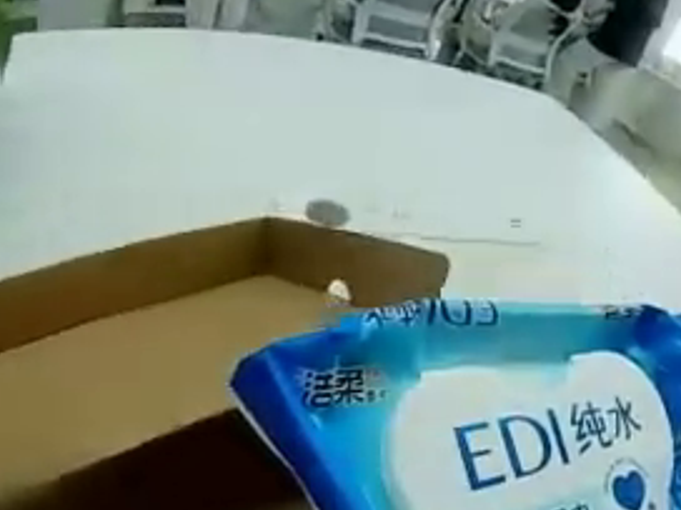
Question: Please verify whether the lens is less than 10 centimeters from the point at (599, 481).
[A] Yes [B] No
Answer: B

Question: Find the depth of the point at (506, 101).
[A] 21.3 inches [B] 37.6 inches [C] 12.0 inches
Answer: B

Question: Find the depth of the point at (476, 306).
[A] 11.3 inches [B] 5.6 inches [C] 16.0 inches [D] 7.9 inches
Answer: B

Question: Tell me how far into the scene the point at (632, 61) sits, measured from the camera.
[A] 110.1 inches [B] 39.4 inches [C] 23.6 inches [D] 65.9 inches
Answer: A

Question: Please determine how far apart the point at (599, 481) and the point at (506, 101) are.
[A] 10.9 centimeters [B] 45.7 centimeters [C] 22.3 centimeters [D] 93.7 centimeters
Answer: D

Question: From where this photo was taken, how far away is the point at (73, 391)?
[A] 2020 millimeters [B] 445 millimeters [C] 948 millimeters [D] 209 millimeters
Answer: D

